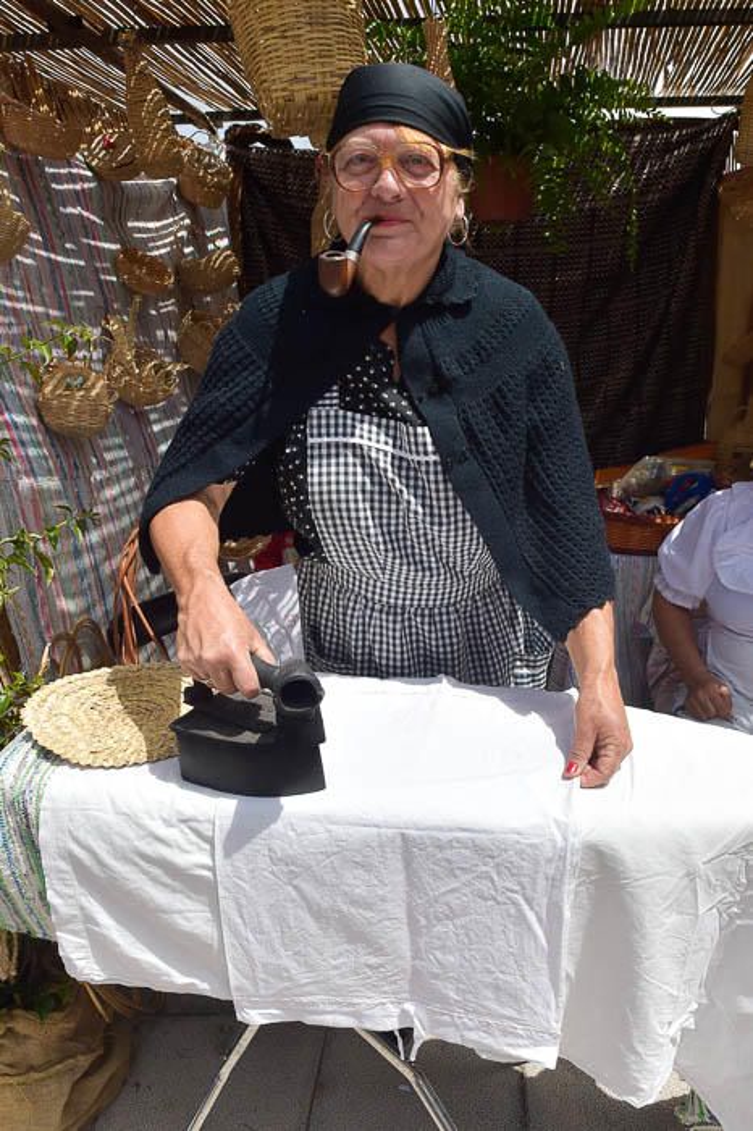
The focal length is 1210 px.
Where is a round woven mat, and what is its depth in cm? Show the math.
Position in the image: (109, 714)
Endpoints: (26, 726), (183, 705)
Size in the image = √((183 - 26)² + (726 - 705)²) = 158 px
True size ≈ 22.3 cm
Distance from the camera = focal length × true size / size in the image = 1210 × 22.3 / 158 = 170.8 cm
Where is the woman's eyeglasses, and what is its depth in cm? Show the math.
Position in the image: (398, 159)
Endpoints: (330, 167), (443, 163)
Size in the image = √((443 - 330)² + (167 - 163)²) = 113 px
True size ≈ 15.3 cm
Distance from the camera = focal length × true size / size in the image = 1210 × 15.3 / 113 = 163.8 cm
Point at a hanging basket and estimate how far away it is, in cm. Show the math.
Position in the image: (151, 118)
Endpoints: (128, 39), (165, 175)
Size in the image = √((165 - 128)² + (175 - 39)²) = 141 px
True size ≈ 31.2 cm
Distance from the camera = focal length × true size / size in the image = 1210 × 31.2 / 141 = 267.7 cm
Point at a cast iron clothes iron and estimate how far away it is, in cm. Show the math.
Position in the image: (256, 734)
Endpoints: (178, 755), (320, 718)
Size in the image = √((320 - 178)² + (755 - 718)²) = 147 px
True size ≈ 18.5 cm
Distance from the camera = focal length × true size / size in the image = 1210 × 18.5 / 147 = 152.3 cm
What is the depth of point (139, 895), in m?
1.565
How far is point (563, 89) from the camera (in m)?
2.797
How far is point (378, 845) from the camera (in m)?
1.518
